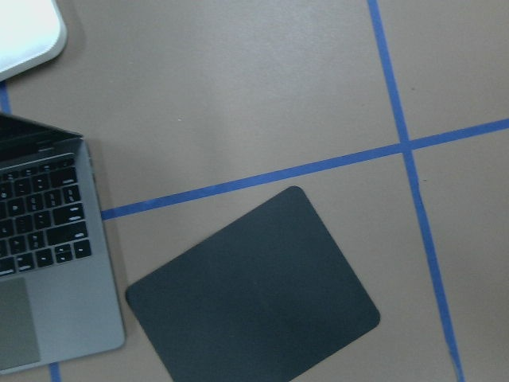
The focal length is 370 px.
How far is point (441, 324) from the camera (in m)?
0.362
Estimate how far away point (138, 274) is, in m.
0.369
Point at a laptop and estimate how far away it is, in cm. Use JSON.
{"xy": [59, 302], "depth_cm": 36.0}
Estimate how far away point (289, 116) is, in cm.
37.5
